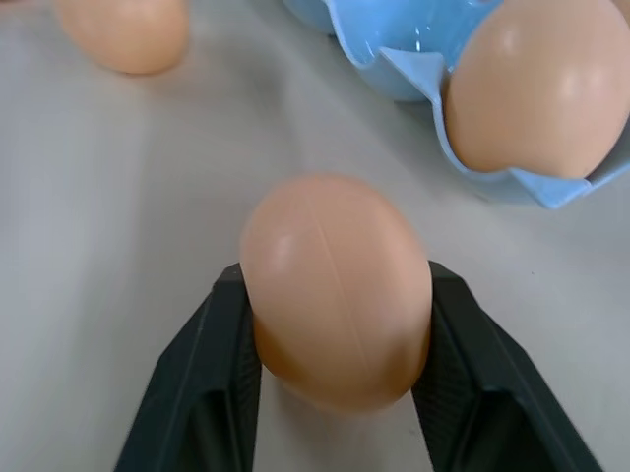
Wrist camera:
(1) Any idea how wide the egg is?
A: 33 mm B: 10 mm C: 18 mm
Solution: A: 33 mm
